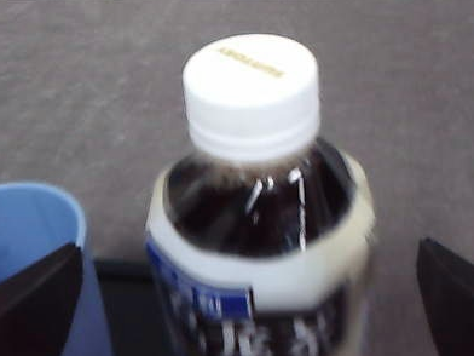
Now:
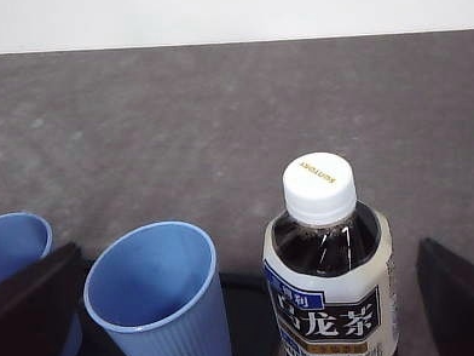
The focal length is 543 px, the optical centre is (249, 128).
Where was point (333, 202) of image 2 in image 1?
[277, 117]
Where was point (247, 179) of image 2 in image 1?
[156, 145]
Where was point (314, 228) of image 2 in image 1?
[241, 169]
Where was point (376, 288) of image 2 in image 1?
[344, 282]
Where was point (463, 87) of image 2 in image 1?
[416, 49]
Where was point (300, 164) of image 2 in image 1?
[218, 49]
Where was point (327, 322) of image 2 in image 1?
[255, 343]
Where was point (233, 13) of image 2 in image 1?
out of view
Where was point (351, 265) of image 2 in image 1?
[304, 241]
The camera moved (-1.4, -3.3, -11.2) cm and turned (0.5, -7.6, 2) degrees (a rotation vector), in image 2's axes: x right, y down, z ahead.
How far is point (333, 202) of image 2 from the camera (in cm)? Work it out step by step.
Match in image 1: (277, 117)
Lens distortion: small
Without the rotation = (277, 117) rotated by (-0.5, 7.6, -2) degrees = (350, 119)
Disparity in y = 119 - 202 = -83 px
Pixels from centre = 119 - 128 = -9 px
Depth = (focal length * move down - pixels from centre * move ahead) / disparity = (543 * (-3.3) - (-9) * (-11.2)) / (-83) = (-1791.9 - 100.8) / (-83) = -1892.7 / (-83) = 22.8 cm
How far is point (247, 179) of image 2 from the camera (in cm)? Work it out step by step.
Match in image 1: (156, 145)
Lens distortion: small
Without the rotation = (156, 145) rotated by (-0.5, 7.6, -2) degrees = (230, 151)
Disparity in y = 151 - 179 = -28 px
Pixels from centre = 151 - 128 = 23 px
Depth = (focal length * move down - pixels from centre * move ahead) / disparity = (543 * (-3.3) - 23 * (-11.2)) / (-28) = (-1791.9 - (-257.6)) / (-28) = -1534.3 / (-28) = 54.8 cm
